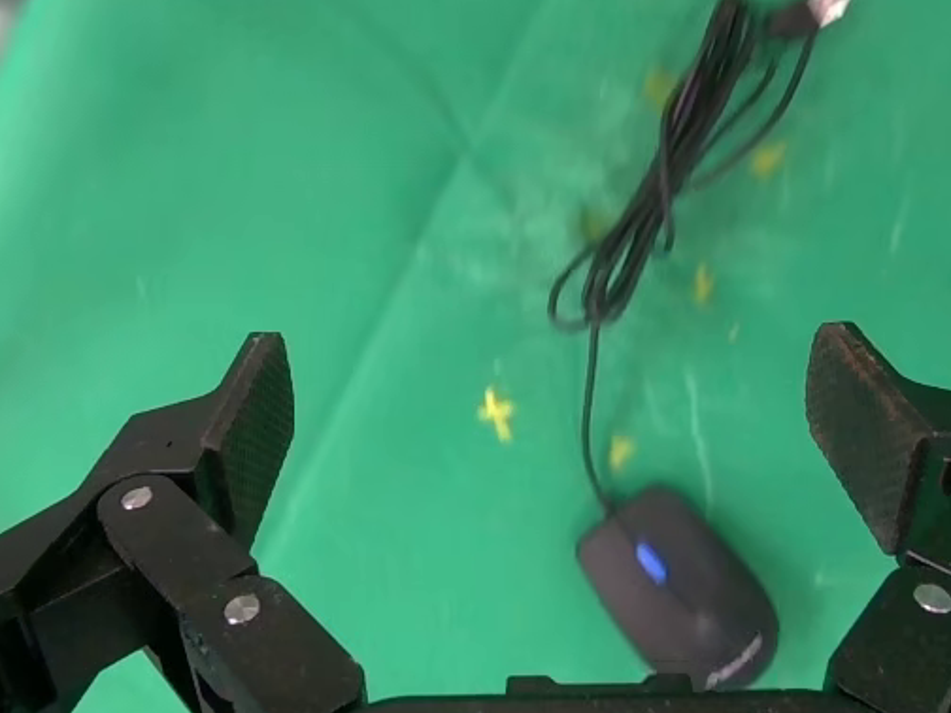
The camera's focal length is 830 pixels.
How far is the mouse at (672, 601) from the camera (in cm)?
36.0
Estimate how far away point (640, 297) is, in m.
0.334
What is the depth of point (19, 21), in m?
0.269
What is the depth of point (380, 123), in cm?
30.0
